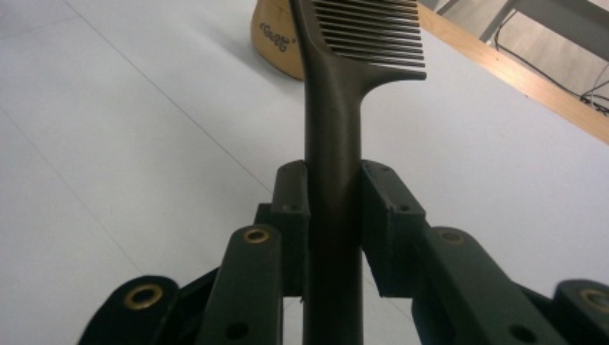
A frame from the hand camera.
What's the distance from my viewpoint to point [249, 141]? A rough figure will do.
Approx. 10 inches.

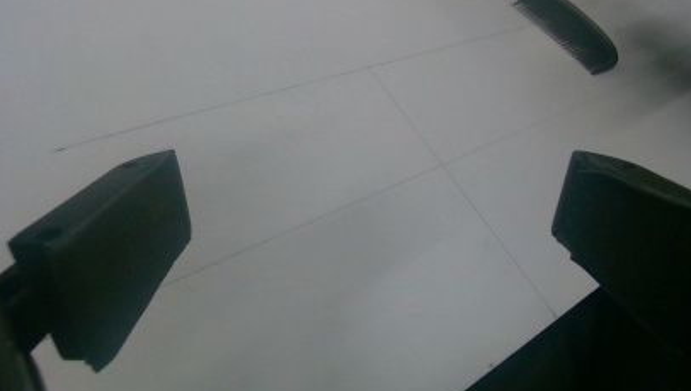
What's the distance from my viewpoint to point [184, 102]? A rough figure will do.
Approx. 9 inches.

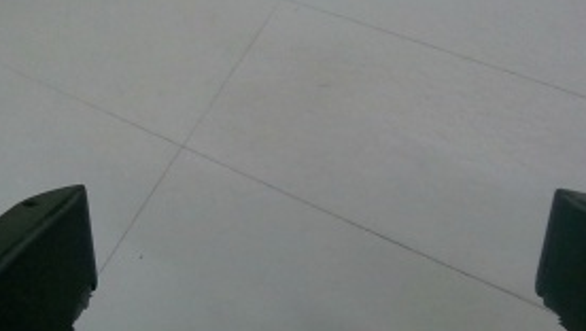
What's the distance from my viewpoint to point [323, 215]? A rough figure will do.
Approx. 7 inches.

